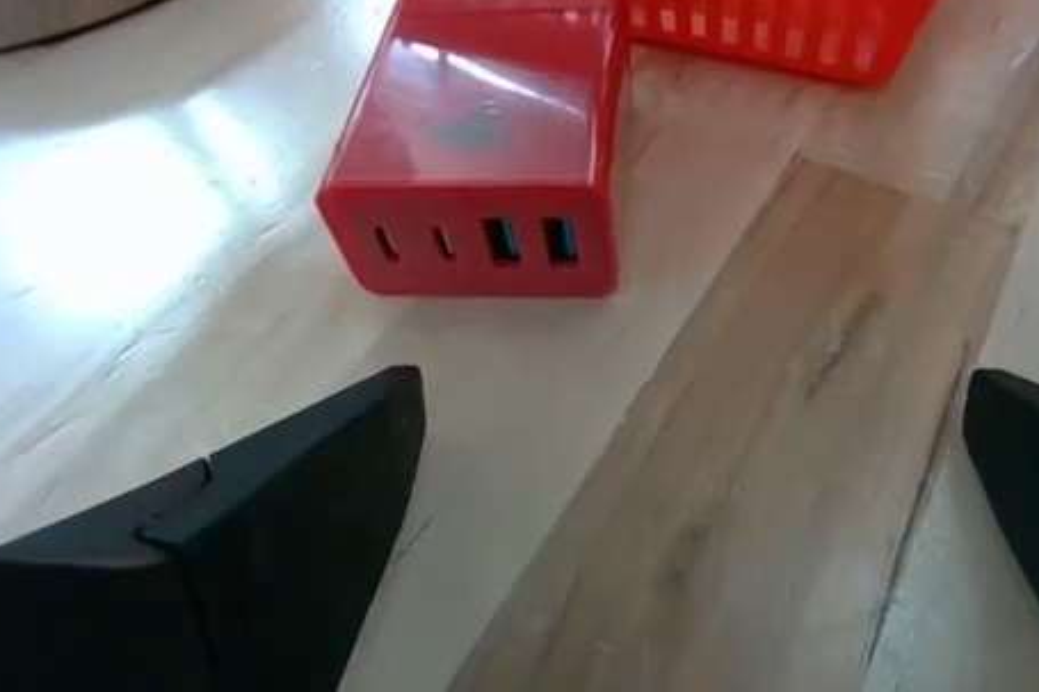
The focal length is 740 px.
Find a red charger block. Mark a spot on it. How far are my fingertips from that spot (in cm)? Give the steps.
Where the fingertips would meet: at (693, 417), depth ≈ 11.0 cm
Red charger block: at (480, 142), depth ≈ 10.8 cm
Forward = object depth - fingertip depth = 10.8 - 11.0 = -0.2 cm
Right of the fingertips ≈ -3.1 cm
Down from the fingertips ≈ -4.0 cm
Distance = √(forward² + right² + down²) = √((-0.2)² + (-3.1)² + (-4.0)²) = 5.1 cm
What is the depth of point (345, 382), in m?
0.11
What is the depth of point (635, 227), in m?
0.12
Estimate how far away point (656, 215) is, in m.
0.12
